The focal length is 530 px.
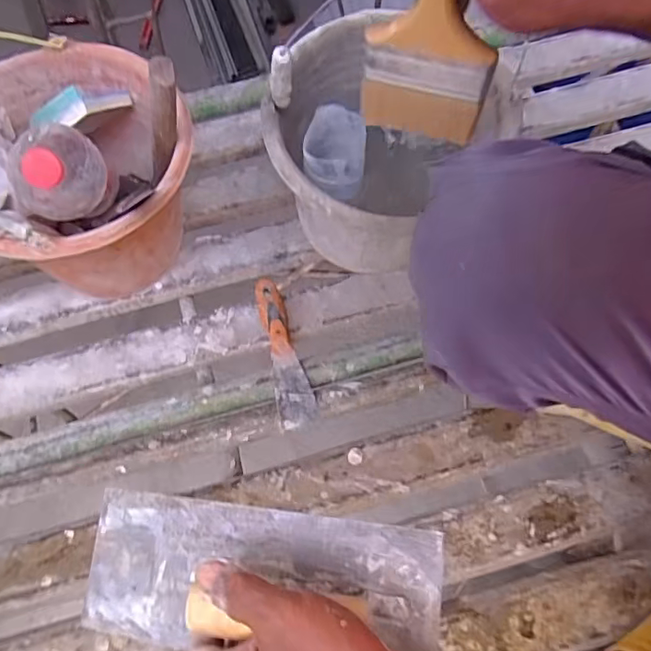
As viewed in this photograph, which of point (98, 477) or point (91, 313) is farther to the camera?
point (91, 313)

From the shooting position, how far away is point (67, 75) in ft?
2.069

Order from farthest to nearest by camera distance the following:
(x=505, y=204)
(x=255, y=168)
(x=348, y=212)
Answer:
(x=255, y=168)
(x=348, y=212)
(x=505, y=204)

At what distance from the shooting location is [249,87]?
0.861m

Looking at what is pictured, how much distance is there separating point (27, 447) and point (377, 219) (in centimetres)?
48.9

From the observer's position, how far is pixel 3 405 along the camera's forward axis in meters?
0.637

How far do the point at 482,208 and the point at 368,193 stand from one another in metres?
0.315

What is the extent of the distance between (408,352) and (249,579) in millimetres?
450

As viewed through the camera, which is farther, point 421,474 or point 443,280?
point 421,474

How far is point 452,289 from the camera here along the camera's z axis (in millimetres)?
335

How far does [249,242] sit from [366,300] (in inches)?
7.15

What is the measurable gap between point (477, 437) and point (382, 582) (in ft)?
1.110

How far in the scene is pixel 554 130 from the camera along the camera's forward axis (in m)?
0.841

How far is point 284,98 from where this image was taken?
0.560m

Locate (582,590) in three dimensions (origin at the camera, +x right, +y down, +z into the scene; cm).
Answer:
(27.3, 28.4, 57.2)

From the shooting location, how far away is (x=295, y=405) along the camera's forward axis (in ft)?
2.130

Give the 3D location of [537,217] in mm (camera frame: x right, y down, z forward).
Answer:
(119, -60, 315)

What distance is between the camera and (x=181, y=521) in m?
0.370

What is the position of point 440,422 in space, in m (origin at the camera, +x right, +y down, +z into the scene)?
(0.138, 0.119, 0.649)

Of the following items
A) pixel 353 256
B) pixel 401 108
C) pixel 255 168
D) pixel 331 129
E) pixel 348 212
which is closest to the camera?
pixel 401 108

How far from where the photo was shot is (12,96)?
0.619 meters

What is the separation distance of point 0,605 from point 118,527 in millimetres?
298

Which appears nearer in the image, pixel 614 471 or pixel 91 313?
pixel 614 471
